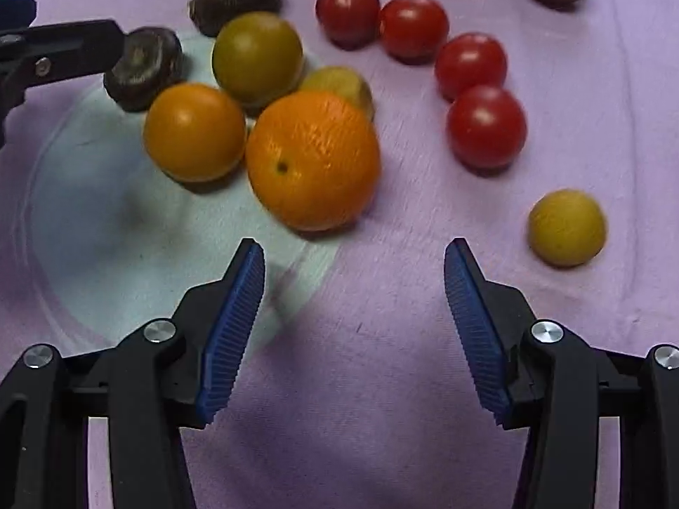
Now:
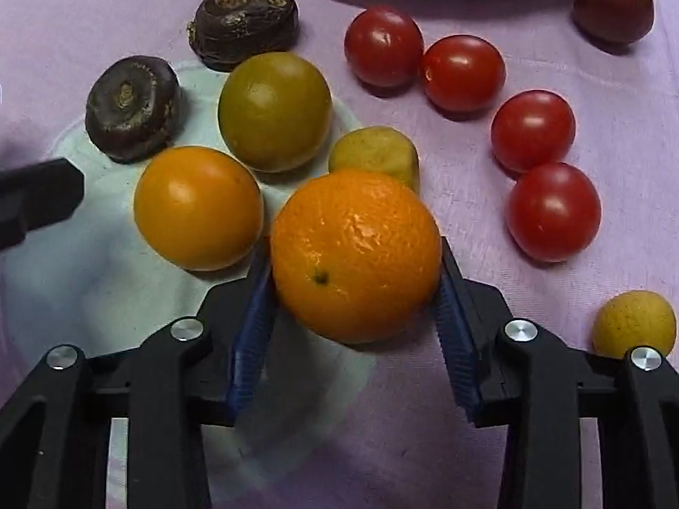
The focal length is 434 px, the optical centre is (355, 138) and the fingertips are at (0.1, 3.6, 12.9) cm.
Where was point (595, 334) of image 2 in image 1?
[529, 231]
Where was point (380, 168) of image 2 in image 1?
[334, 92]
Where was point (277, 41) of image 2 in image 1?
[260, 8]
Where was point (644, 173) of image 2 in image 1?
[582, 106]
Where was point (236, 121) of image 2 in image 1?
[225, 62]
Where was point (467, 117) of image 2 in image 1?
[417, 62]
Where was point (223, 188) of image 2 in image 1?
[214, 112]
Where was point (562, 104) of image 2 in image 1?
[496, 43]
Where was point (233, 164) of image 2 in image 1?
[222, 96]
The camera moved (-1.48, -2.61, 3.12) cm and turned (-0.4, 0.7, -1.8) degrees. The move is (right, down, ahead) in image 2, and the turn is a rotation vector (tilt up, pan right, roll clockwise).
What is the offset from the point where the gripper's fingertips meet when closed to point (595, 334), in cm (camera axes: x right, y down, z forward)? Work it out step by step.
Match in image 1: (529, 231)
Lens distortion: too large to triangulate
Depth ≈ 10.3 cm
Right of the camera ≈ 7.0 cm
Down from the camera ≈ 5.7 cm
Offset = (right, down, depth) − fingertips = (7.0, 5.7, 10.3) − (0.1, 3.6, 12.9) = (6.9, 2.1, -2.6) cm
Between the fingers? no
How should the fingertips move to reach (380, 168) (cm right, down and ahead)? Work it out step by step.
Match in image 1: (334, 92)
Lens distortion: small
With the camera's turn undone = (334, 92) rotated by (0.4, -0.7, 1.8) degrees = (330, 88)
Parallax in y = 88 − 168 = -80 px
Pixels from centre = 88 − 138 = -50 px
Depth = (focal length × move down − pixels from centre × move ahead) ÷ parallax = (434 × (-2.61) − (-50) × 3.12) ÷ (-80) = (-1132.74 − (-156)) ÷ (-80) = -976.74 ÷ (-80) = 12.2 cm
Right of the camera = (x − centre x) × depth ÷ focal length = (380 − 355) × 12.2 ÷ 434 = 0.7 cm
Down from the camera = (y − centre y) × depth ÷ focal length = (168 − 138) × 12.2 ÷ 434 = 0.8 cm
Offset = (right, down, depth) − fingertips = (0.7, 0.8, 12.2) − (0.1, 3.6, 12.9) = (0.6, -2.8, -0.7) cm
Between the fingers? no
